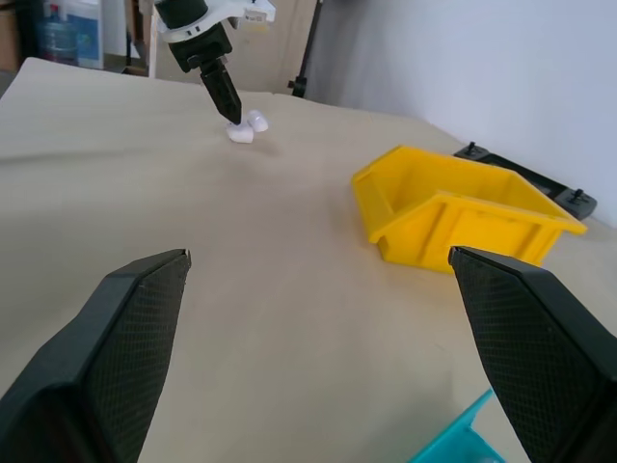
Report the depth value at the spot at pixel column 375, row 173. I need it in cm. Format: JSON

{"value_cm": 40.0}

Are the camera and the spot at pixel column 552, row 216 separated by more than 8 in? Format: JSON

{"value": true}

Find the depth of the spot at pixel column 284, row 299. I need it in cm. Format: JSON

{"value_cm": 26.8}

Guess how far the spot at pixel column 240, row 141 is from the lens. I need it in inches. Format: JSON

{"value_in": 19.5}

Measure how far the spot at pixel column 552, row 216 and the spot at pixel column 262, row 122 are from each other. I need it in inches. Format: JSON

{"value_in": 13.7}

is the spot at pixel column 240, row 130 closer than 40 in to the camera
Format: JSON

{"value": true}

